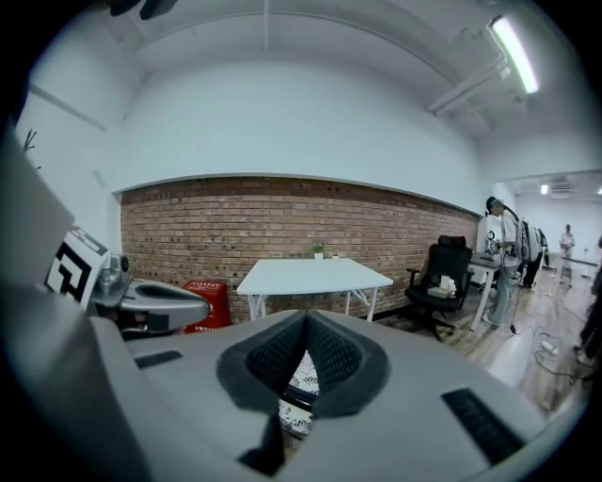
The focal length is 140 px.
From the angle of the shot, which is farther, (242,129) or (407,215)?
(407,215)

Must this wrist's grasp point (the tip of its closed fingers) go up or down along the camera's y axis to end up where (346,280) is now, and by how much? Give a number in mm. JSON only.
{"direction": "down", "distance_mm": 167}

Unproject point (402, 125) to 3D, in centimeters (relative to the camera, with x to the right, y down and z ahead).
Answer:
(106.0, -126.9, 112.2)

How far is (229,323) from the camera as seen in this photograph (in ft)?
3.73

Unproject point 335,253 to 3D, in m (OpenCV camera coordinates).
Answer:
(0.249, 0.113, 1.186)

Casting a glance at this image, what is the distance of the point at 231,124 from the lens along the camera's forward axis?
0.89 meters

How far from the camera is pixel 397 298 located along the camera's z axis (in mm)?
1435

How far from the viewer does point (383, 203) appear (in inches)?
50.56

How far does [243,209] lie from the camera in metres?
1.11

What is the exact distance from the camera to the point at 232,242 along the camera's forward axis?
1117mm

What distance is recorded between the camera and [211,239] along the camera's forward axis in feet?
3.56

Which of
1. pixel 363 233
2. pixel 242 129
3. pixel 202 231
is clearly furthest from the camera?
pixel 363 233

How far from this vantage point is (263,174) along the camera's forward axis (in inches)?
39.46

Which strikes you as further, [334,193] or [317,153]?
[334,193]

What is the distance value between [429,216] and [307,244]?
1550 mm

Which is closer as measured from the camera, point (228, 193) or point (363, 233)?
point (228, 193)

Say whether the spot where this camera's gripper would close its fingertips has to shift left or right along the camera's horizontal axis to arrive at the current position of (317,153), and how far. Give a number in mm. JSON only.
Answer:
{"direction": "right", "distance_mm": 97}

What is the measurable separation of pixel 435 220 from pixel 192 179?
8.962 feet

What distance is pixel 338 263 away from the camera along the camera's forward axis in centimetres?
110.8

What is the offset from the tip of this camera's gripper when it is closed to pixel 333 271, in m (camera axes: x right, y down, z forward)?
(0.184, 0.149, 0.787)

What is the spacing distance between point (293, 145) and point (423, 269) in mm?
1963

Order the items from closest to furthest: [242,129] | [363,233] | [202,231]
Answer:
[242,129] → [202,231] → [363,233]

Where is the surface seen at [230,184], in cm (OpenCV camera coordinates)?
(-63.9, -47.1, 107.3)

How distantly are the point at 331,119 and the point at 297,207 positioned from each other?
86.0 cm

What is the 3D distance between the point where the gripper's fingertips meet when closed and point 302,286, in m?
0.58

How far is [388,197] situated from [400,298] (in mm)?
1189

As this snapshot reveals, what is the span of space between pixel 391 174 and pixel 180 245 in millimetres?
2064
